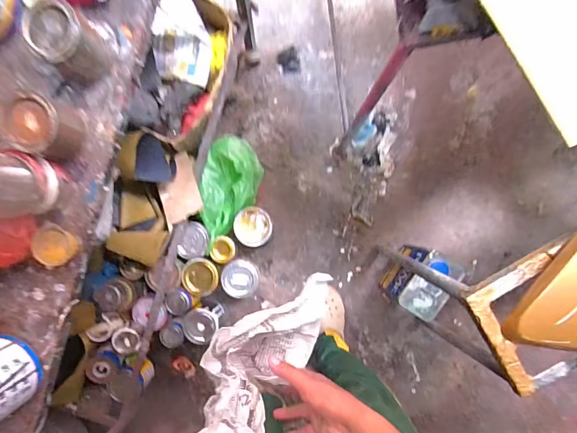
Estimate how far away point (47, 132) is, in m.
0.453
